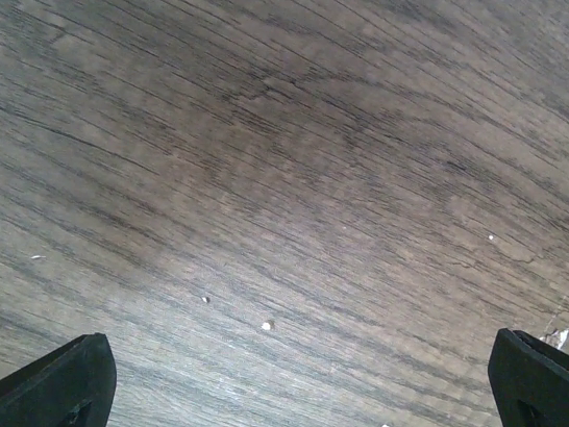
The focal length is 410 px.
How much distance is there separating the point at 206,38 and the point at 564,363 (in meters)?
0.124

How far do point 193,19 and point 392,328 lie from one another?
0.129m

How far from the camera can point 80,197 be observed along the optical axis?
13.1cm

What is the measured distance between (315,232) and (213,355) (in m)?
0.057

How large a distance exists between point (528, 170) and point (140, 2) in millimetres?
148

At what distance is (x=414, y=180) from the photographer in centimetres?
14.6

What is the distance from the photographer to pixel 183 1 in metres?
0.124

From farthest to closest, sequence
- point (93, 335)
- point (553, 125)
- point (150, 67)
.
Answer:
1. point (553, 125)
2. point (150, 67)
3. point (93, 335)

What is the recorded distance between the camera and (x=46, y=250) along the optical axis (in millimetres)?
132

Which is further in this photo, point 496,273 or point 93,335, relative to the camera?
point 496,273

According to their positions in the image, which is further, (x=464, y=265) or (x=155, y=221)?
(x=464, y=265)

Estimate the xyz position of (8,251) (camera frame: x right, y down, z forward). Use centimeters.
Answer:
(-8.7, 1.2, 13.1)

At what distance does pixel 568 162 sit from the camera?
0.505 feet

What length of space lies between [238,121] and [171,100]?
2.2 cm

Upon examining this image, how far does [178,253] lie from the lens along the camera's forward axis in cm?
13.9

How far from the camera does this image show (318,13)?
130mm

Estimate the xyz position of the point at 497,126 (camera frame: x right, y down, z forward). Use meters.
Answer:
(0.079, -0.032, 0.147)

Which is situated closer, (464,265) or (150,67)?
(150,67)

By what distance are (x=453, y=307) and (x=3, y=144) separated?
16.6 cm

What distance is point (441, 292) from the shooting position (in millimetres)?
157

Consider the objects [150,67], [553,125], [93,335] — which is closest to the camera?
[93,335]

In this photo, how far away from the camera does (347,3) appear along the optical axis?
0.429 ft

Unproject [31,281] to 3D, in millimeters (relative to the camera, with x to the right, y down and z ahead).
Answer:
(-81, 22, 134)
